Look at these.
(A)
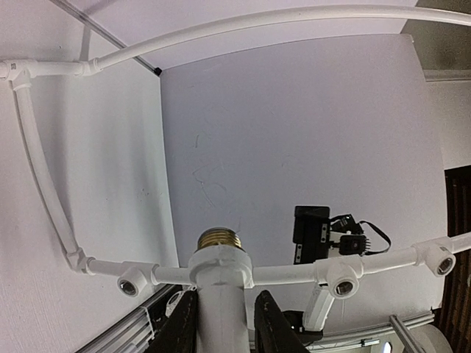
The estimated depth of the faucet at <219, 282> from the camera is 9 cm.
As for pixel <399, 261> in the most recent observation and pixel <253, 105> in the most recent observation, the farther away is pixel <253, 105> in the most recent observation.
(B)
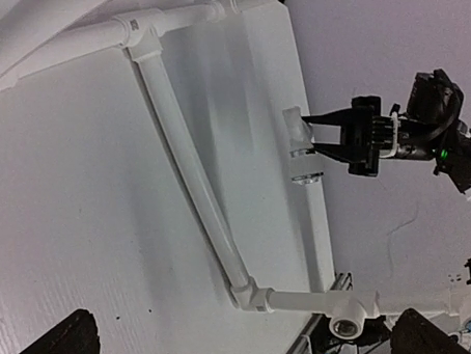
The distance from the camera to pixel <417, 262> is 78 cm.
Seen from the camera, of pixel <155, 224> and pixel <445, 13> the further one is pixel <445, 13>.
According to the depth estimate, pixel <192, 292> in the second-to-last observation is 9 cm from the camera.
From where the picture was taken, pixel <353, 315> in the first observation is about 70 cm away.
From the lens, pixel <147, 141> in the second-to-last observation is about 74 cm away.
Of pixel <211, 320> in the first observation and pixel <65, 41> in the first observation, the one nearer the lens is pixel <211, 320> in the first observation.
